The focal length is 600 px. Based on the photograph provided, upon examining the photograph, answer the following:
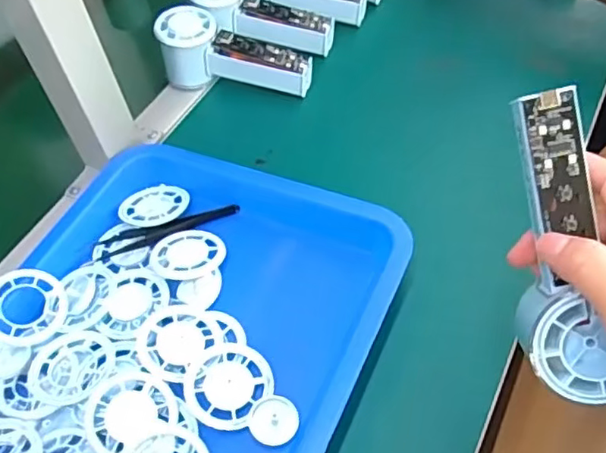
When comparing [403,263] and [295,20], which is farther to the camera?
[295,20]

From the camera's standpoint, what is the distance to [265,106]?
1.948ft

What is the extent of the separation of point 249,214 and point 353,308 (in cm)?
12.6

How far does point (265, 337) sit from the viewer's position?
41.9 centimetres

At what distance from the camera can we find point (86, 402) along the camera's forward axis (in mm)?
385

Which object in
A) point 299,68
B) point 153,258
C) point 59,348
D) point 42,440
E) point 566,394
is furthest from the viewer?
point 299,68

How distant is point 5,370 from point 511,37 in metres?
0.547

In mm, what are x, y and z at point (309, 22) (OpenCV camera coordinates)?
(6, -202, 600)

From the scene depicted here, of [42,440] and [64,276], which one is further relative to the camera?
[64,276]

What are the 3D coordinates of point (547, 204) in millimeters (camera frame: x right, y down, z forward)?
(118, -10, 292)

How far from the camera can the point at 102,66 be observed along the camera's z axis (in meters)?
0.469

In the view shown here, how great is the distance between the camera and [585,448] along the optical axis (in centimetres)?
33.7

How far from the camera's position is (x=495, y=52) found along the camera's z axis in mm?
608

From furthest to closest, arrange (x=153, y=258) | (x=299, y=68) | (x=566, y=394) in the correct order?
(x=299, y=68) > (x=153, y=258) > (x=566, y=394)

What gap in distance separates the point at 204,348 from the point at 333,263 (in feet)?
0.367

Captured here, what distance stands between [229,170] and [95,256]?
131 mm

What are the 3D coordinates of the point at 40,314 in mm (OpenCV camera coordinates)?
(-192, 65, 432)

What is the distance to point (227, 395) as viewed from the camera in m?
0.388

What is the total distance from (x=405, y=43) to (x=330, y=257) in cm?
29.8

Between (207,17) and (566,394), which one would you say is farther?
(207,17)

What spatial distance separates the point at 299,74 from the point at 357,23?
123 mm

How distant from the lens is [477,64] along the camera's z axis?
0.604 metres

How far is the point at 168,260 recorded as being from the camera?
0.456 metres
